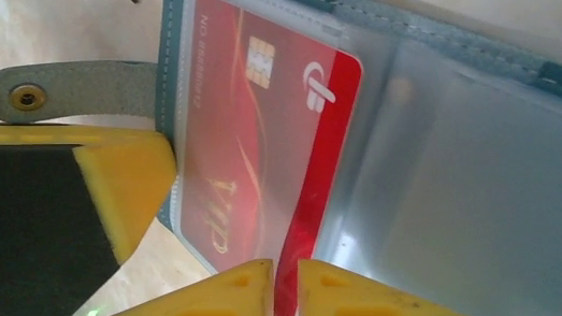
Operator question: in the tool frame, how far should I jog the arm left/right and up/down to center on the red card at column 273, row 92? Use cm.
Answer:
Left 0.3 centimetres, up 3.4 centimetres.
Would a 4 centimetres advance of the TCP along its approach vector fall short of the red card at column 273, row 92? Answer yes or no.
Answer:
No.
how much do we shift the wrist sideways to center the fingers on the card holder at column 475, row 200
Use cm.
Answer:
Right 3.7 centimetres.
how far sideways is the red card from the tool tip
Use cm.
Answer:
Left 0.3 centimetres.
